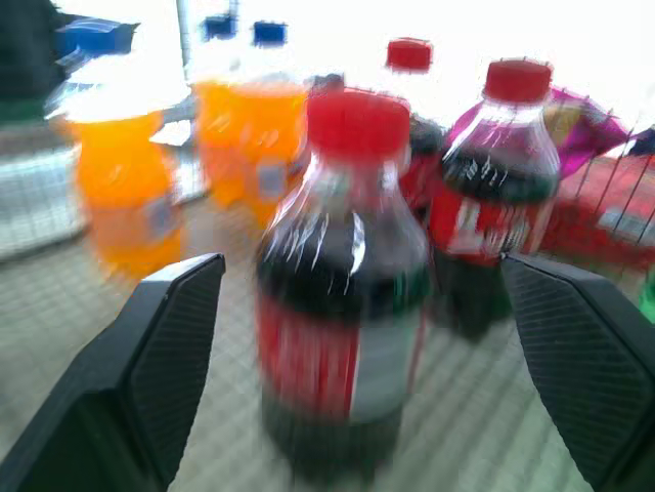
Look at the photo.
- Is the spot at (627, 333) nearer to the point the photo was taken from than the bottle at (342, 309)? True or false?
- True
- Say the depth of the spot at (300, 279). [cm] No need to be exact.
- 14 cm
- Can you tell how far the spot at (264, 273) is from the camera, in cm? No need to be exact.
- 15 cm
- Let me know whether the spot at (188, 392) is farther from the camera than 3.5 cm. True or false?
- True
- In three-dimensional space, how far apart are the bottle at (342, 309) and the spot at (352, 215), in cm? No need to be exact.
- 3 cm
